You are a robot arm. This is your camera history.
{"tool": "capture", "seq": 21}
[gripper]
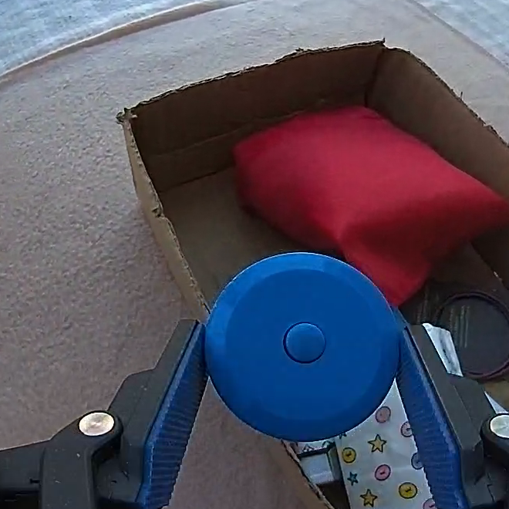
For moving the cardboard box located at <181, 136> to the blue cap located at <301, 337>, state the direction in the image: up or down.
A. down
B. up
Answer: A
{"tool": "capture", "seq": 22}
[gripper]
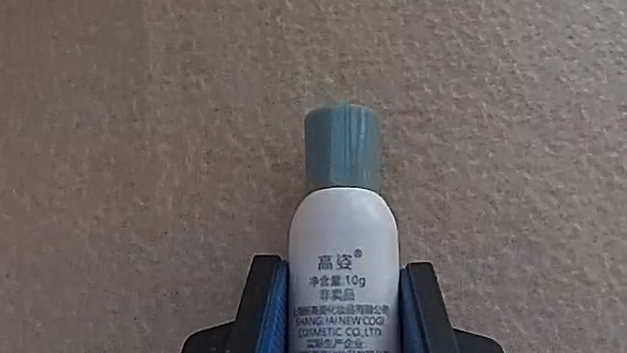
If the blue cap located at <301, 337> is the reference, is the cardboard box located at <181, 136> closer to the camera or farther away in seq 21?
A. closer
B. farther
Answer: B
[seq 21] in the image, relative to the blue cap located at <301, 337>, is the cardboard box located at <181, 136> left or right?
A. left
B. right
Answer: A
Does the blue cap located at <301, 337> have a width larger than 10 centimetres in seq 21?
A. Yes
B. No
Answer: B
